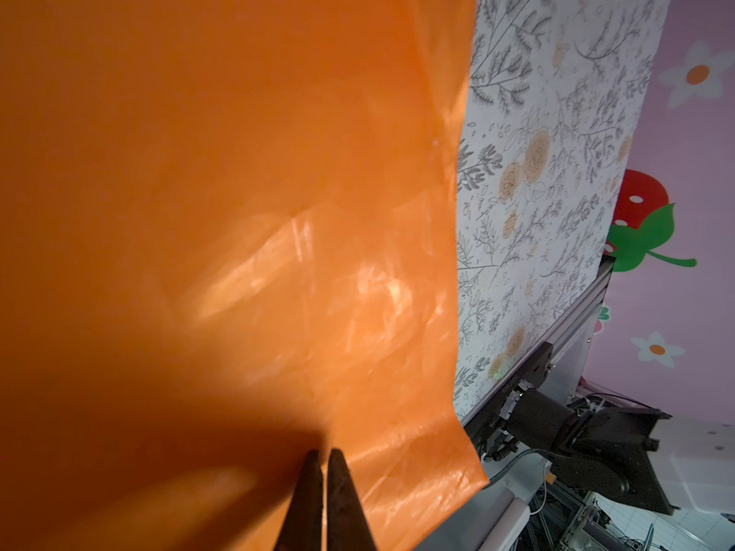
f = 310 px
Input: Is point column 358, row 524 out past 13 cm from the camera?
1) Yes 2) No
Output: 2
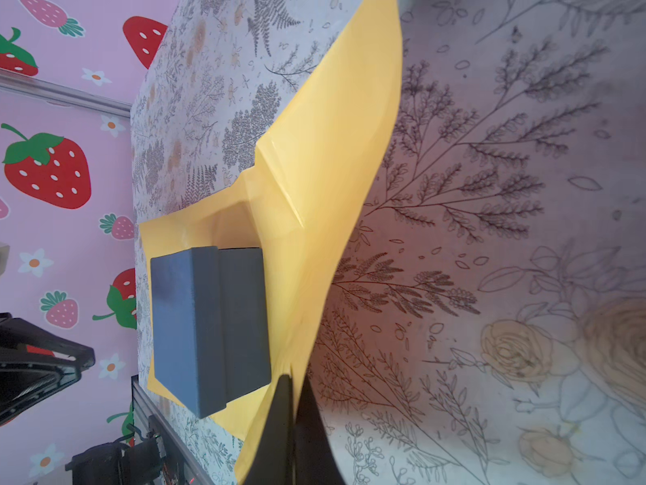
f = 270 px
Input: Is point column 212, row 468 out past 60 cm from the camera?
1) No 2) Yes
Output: 1
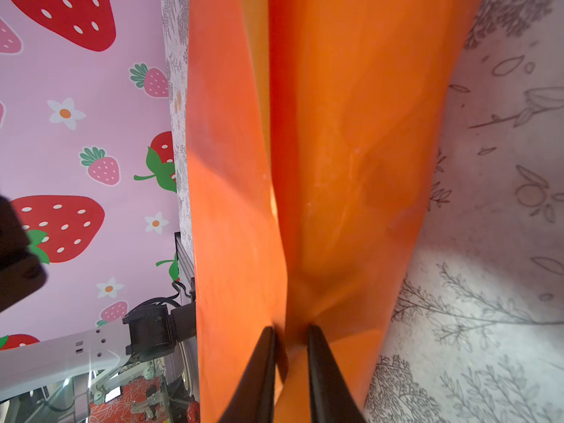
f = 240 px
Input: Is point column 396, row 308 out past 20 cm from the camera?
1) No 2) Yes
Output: 1
